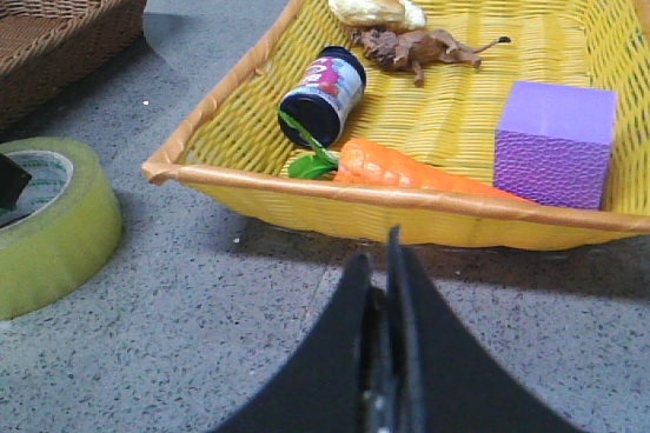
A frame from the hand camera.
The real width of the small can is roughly 4.5 centimeters.
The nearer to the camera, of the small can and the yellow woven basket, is the small can.
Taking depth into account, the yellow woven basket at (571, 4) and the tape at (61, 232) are 48.5 centimeters apart.
